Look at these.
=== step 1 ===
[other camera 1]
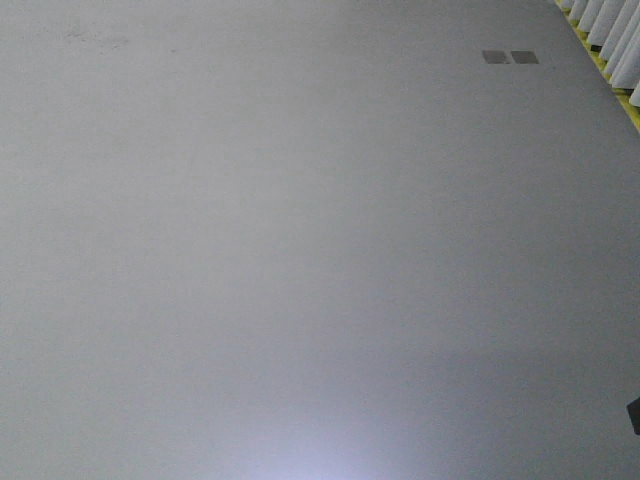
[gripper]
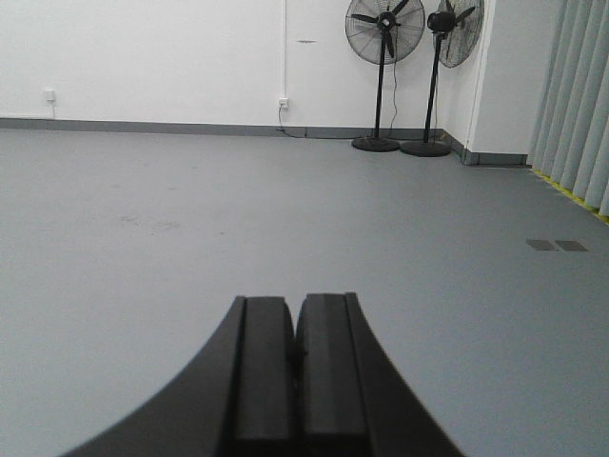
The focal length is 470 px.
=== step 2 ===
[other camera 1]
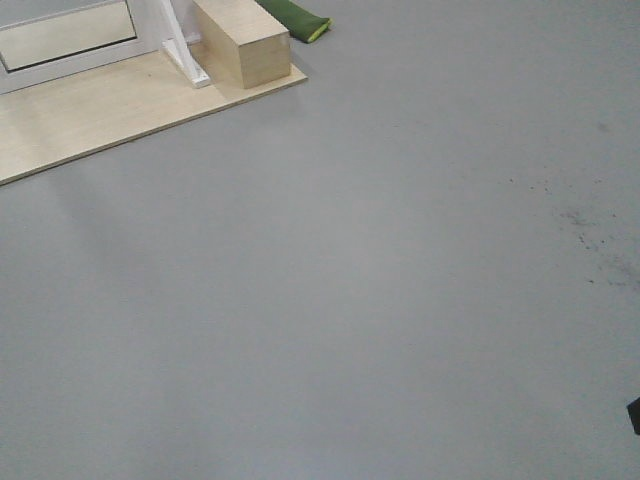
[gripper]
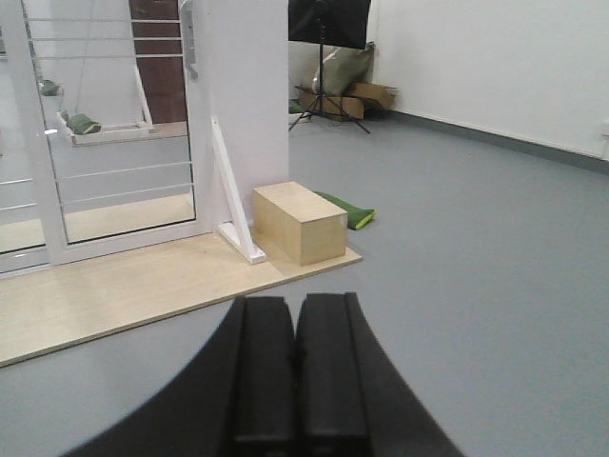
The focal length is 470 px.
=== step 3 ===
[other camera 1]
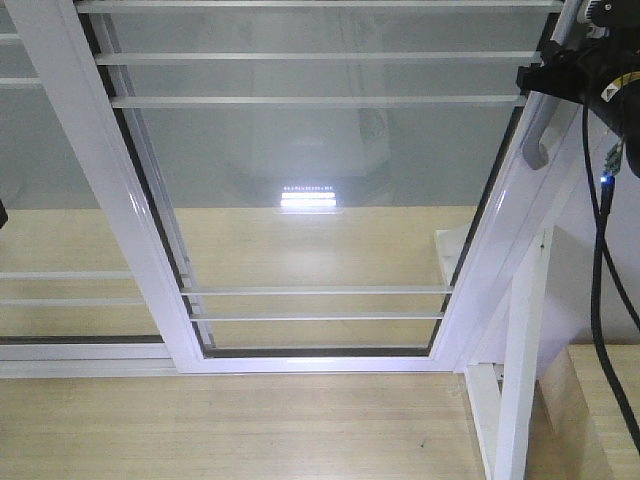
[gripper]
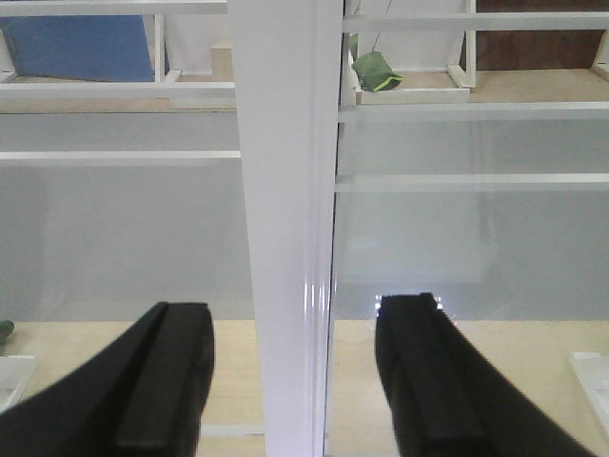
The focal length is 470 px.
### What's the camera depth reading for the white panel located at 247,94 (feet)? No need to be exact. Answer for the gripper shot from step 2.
7 ft

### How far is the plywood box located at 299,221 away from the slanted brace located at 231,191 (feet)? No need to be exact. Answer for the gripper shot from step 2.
1 ft

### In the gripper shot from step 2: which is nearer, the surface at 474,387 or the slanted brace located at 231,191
the surface at 474,387

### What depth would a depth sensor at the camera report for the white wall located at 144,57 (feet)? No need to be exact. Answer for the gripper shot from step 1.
13 ft

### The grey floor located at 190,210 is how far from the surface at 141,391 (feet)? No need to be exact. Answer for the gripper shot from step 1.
4 ft

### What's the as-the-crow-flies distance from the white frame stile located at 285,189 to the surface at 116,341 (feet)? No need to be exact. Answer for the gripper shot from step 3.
1 ft

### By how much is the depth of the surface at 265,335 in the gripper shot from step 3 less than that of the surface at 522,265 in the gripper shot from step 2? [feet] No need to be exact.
5 ft

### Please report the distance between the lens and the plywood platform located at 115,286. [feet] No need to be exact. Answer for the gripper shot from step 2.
6 ft

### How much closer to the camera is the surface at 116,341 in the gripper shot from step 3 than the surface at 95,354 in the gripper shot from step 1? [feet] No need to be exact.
4 ft

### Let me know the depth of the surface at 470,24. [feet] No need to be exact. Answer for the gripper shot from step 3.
1 ft

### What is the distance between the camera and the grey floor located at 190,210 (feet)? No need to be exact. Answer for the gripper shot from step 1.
8 ft

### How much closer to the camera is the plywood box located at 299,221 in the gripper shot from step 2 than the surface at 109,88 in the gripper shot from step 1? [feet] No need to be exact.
7 ft

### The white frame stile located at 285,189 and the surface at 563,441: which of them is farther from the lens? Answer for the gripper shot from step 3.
the white frame stile located at 285,189

